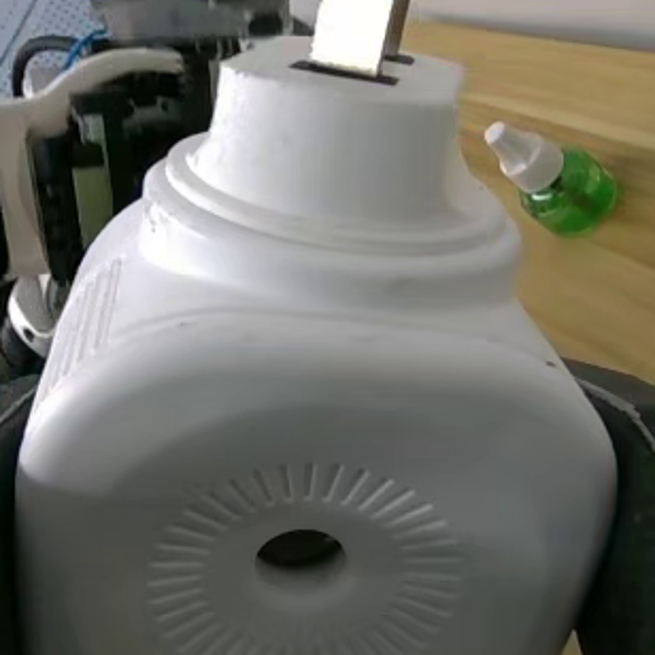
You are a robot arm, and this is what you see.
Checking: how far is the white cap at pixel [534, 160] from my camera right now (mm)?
Depth: 429 mm.
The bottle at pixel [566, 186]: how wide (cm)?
The bottle at pixel [566, 186]: about 3.8 cm.
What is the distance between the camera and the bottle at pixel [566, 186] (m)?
It's 0.448 m away.
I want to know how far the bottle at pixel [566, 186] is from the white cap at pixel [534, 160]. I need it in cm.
Around 3.3 cm.
